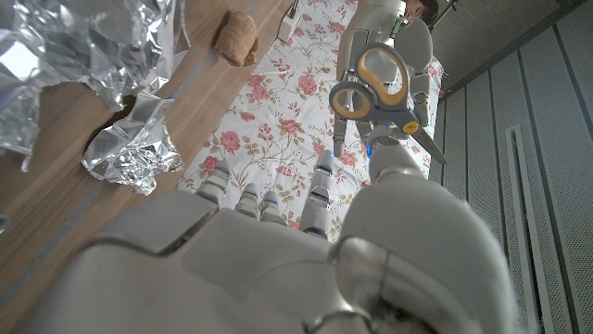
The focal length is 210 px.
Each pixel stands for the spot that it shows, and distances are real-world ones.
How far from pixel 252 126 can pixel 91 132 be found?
0.480 m

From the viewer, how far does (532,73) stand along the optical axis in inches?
58.55

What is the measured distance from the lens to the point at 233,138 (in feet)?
2.157

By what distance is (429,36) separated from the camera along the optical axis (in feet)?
0.817

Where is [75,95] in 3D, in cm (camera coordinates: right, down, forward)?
(-21.0, -6.8, 19.2)

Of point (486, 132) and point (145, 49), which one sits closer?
point (145, 49)

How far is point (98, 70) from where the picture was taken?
0.487 ft

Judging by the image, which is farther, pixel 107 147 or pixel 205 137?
pixel 205 137

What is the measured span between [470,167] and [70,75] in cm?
205.4

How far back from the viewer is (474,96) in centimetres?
188.0

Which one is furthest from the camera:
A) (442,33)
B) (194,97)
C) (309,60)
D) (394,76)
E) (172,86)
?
(442,33)

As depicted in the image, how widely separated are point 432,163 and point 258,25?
77.59 inches

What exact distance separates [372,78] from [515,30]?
7.683 feet

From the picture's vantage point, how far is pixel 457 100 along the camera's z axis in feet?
6.776

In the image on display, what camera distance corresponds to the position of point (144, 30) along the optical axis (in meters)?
0.144

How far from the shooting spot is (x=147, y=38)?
0.496 feet

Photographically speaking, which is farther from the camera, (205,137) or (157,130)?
(205,137)

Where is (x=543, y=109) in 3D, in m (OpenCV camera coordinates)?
(1.543, -0.381, 1.311)

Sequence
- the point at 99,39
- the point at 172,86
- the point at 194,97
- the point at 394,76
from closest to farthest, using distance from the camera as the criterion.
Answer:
the point at 99,39 < the point at 394,76 < the point at 172,86 < the point at 194,97

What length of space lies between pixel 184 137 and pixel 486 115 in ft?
7.112

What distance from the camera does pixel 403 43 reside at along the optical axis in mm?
261

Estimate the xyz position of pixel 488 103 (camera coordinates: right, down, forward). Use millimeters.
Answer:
(1558, -539, 1707)

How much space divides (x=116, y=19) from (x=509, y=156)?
1.943 meters
